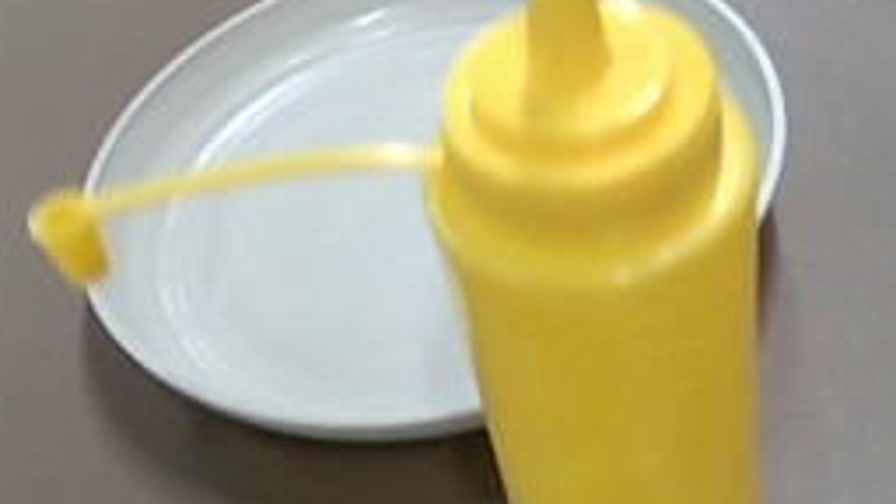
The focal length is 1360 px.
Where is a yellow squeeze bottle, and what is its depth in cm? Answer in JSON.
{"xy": [589, 190], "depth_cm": 17.2}
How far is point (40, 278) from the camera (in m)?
0.413
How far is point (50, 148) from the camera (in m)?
0.460
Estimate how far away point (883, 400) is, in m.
0.314
